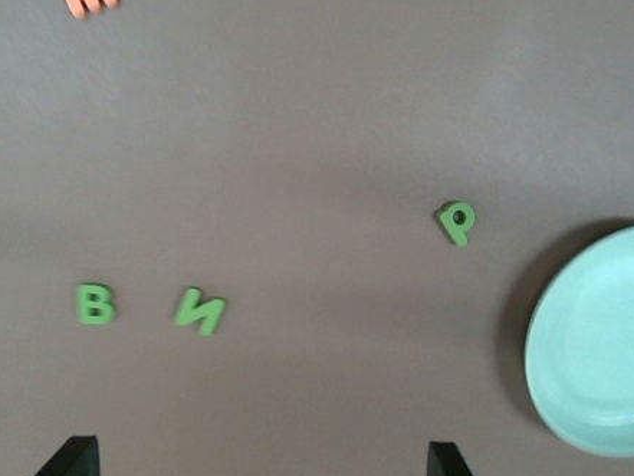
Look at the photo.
Along the viewing direction, how far away is the surface at 170,39?
(1) 657 millimeters
(2) 407 millimeters
2
280 millimeters — is the surface at 38,36 closer than that to the camera?
(1) No
(2) Yes
1
Distance of the surface at 417,170 from the lens?
(1) 125 millimeters
(2) 236 millimeters
(3) 448 millimeters
(4) 849 millimeters
3
Could you tell me how far apart the surface at 620,26 and the surface at 170,39 really are?
(1) 346 millimeters
(2) 1145 millimeters
(3) 630 millimeters
(4) 190 millimeters
1
The surface at 227,168 is how far from the camera?
(1) 909 millimeters
(2) 1924 millimeters
(3) 429 millimeters
3
Give me the range from the camera to the surface at 570,354.
(1) 490 millimeters
(2) 233 millimeters
1
What's the as-the-crow-flies distance from the surface at 570,354 to the surface at 38,36?
(1) 707 millimeters
(2) 1007 millimeters
(3) 497 millimeters
3
